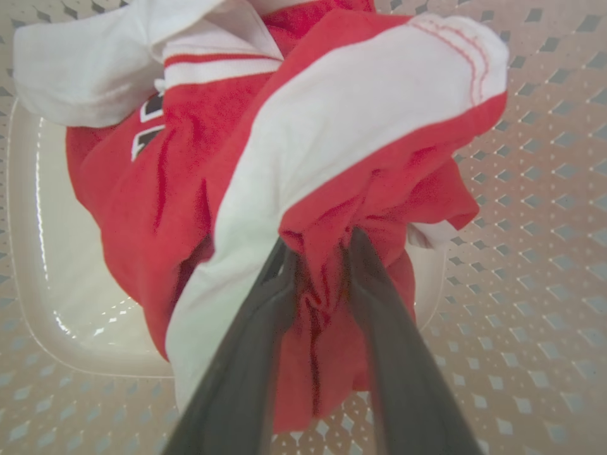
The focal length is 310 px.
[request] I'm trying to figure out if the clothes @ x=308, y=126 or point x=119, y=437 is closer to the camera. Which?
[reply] the clothes @ x=308, y=126
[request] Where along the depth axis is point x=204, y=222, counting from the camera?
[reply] 12.4 centimetres
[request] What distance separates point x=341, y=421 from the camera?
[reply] 15.6 centimetres
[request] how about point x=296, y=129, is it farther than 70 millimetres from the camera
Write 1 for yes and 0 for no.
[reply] 1
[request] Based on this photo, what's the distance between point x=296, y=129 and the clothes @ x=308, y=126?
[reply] 0.4 centimetres
